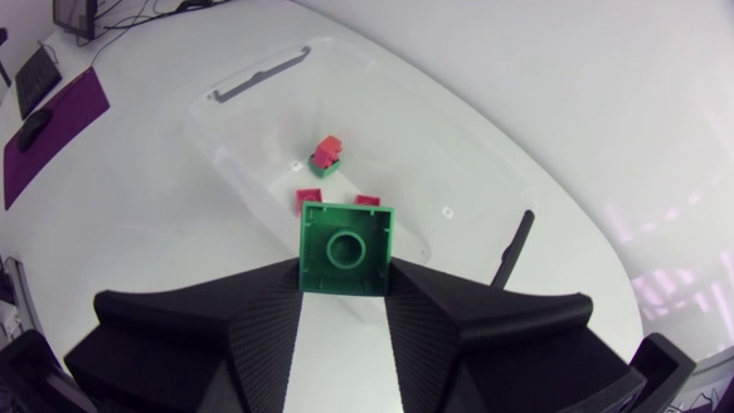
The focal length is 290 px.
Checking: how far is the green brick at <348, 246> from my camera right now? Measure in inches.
4.3 in
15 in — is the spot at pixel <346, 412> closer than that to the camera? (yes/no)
yes
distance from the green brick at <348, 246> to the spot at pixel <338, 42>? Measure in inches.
10.0 in
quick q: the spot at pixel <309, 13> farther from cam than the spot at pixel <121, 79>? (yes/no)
yes
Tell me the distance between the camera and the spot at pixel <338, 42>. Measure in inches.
10.7 in
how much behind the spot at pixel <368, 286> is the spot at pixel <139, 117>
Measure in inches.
10.4 in
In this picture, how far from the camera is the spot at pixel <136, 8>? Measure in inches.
21.3 in
